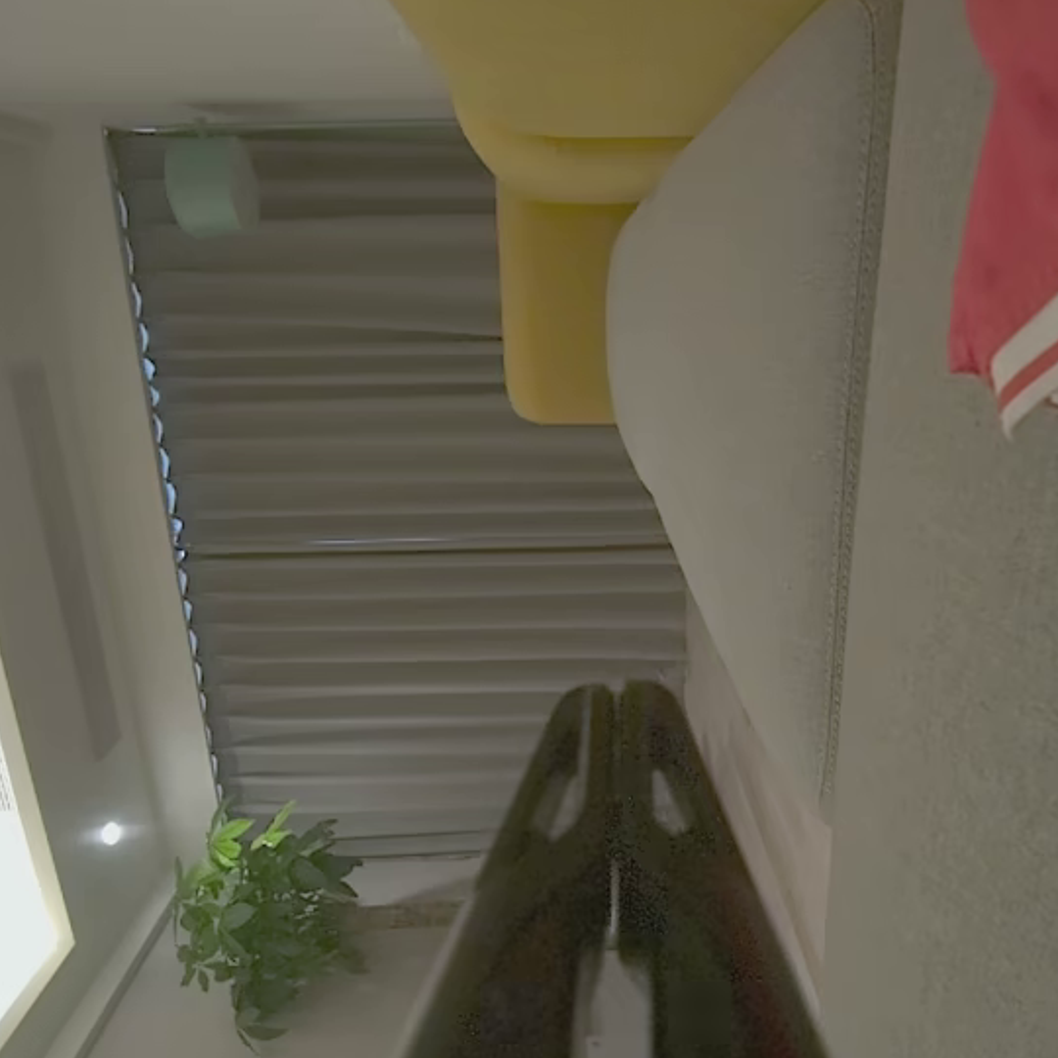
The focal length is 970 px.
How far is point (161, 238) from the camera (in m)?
3.421
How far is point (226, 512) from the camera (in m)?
3.781
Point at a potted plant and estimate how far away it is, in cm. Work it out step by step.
Location: (261, 908)
Edge pixels: (176, 931), (348, 924)
Span in pixels = √((348 − 176)² + (931 − 924)²) = 172 px
Actual span ≈ 61.4 cm
Depth = focal length × actual span / span in pixels = 970 × 61.4 / 172 = 346.3 cm
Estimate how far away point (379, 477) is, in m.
3.753
